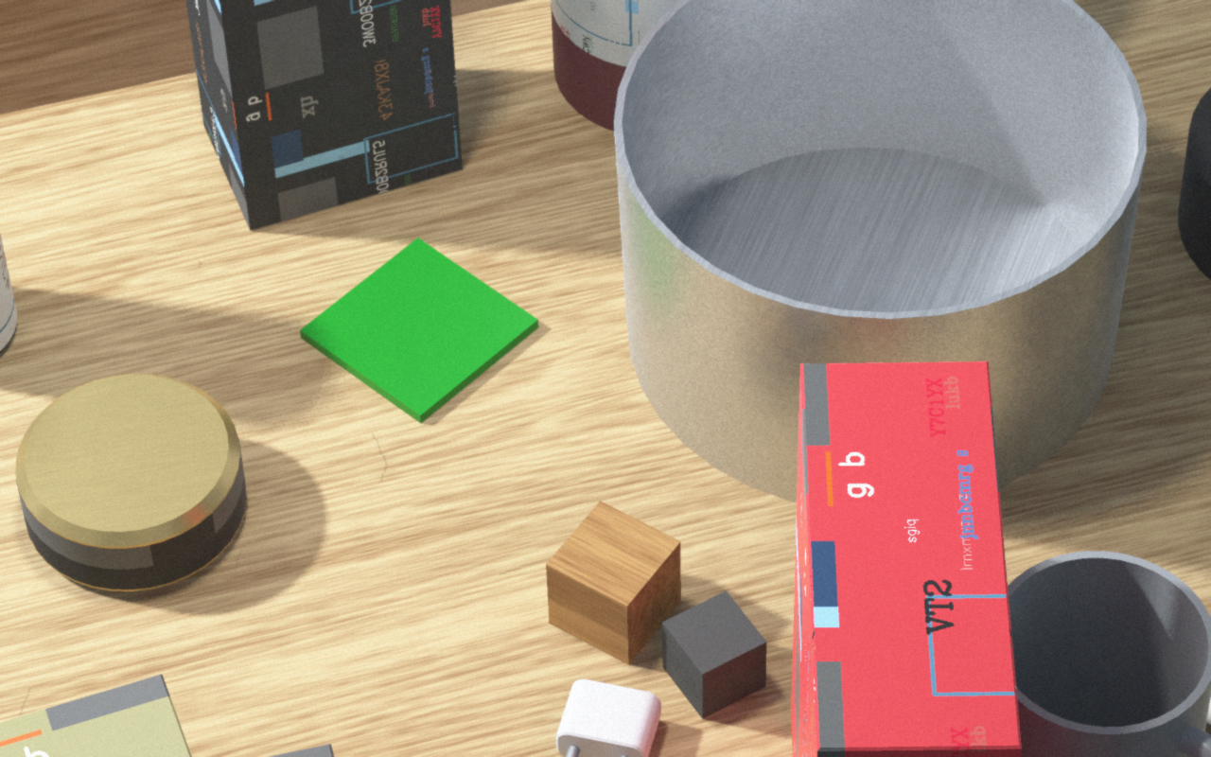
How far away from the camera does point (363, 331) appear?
1.525 m

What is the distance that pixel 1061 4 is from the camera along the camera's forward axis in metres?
1.483

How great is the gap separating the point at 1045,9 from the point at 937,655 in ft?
1.303

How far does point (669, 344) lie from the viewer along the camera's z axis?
145.3cm

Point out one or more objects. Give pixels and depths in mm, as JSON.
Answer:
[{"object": "tile", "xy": [419, 329], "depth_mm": 1525}, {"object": "box", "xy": [901, 566], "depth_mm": 1197}]

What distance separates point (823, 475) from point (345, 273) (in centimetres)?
38.1

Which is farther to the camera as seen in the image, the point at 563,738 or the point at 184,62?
the point at 184,62

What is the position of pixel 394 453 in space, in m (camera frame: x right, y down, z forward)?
(-0.082, 0.029, 1.490)

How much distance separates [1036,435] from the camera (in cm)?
146.1

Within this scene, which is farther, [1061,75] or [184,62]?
[184,62]

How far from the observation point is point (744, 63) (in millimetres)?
1534

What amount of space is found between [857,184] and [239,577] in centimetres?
31.2

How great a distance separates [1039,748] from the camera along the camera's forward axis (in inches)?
50.83

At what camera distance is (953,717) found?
1159mm

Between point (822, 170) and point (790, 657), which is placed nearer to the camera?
point (790, 657)

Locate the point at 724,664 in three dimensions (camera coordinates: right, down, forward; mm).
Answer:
(43, 104, 1387)

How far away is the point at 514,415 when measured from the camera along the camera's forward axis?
4.925 feet

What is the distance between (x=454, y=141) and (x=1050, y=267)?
9.79 inches
